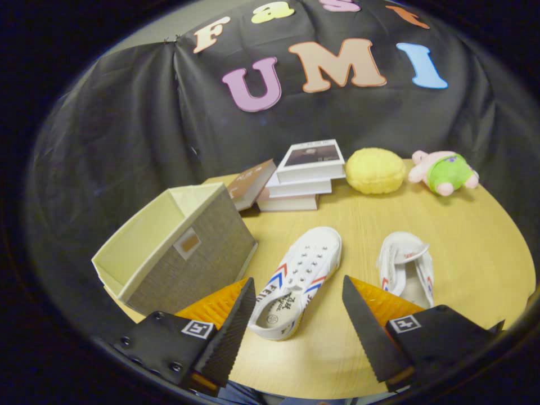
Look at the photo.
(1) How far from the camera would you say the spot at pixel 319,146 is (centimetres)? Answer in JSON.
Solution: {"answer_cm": 58.3}
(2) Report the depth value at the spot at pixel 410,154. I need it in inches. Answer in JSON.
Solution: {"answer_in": 25.5}
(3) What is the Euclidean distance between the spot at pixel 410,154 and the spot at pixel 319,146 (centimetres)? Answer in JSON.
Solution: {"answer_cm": 48.4}
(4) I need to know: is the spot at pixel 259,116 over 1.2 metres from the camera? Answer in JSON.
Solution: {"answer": false}
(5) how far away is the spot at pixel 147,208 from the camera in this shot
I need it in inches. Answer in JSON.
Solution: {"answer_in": 14.0}
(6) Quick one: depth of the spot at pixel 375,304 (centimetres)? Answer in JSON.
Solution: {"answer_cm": 8.3}
